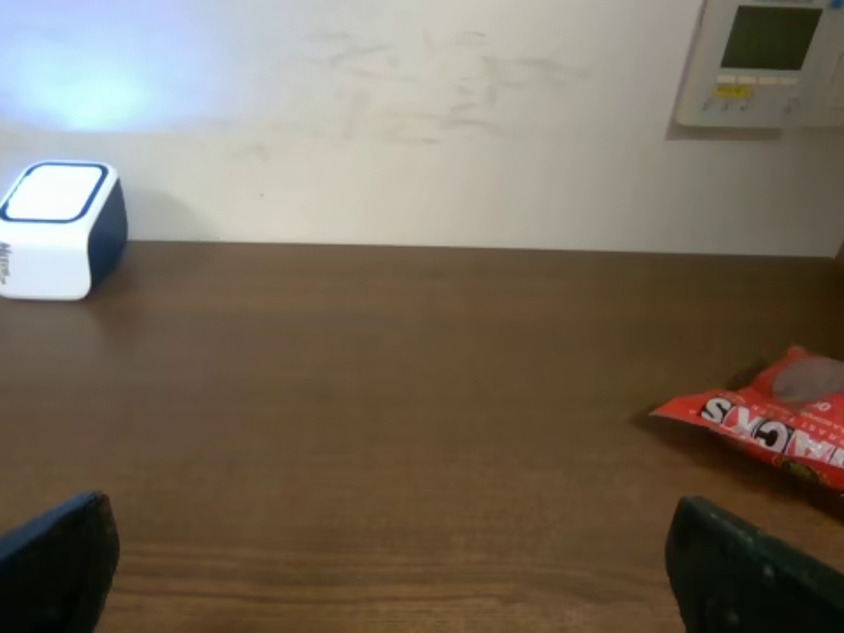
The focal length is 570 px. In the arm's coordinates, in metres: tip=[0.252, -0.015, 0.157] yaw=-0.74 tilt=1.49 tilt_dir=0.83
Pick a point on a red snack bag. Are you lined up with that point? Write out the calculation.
Red snack bag: at (825, 415)
Spot straight below the gripper: below the picture
Error right in the picture ≈ 0.255 m
Error up in the picture ≈ 0.191 m
Picture right, in the arm's axes = (cos(yaw), sin(yaw)) = (cos(-0.74), sin(-0.74)) = (0.738, -0.674)
Picture up, in the arm's axes = (-sin(yaw), cos(yaw)) = (0.674, 0.738)
Move = error right × picture right + error up × picture up = 0.255 × (0.738, -0.674) + 0.191 × (0.674, 0.738) = (0.317, -0.031) m
Target = tip + move = (0.252, -0.015) + (0.317, -0.031) = (0.569, -0.046) m
Distance to move = √(0.317² + (-0.031)²) = 0.319 m
Lined up (within 0.02 m)? 0.319 ≥ 0.02, so no
